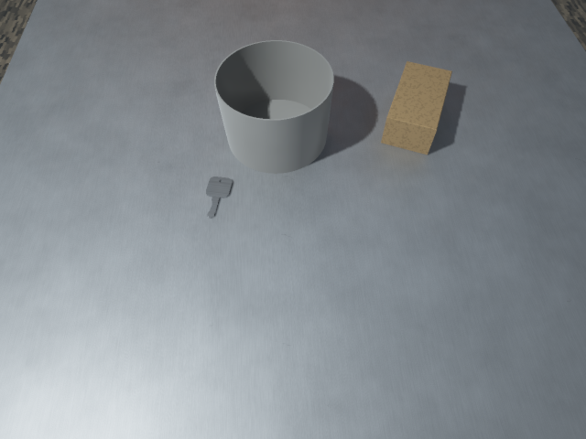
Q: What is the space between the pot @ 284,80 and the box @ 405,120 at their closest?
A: 6.6 cm
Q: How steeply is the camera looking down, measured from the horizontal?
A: 58°
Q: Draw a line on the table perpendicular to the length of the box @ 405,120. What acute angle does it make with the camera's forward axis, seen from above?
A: 70°
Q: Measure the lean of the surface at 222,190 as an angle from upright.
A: 89°
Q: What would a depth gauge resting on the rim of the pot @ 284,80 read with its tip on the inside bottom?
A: 8.6 cm
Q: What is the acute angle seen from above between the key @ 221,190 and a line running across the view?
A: 81°
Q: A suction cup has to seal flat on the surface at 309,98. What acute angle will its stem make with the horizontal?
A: 2°
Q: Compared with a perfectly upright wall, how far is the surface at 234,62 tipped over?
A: 1°
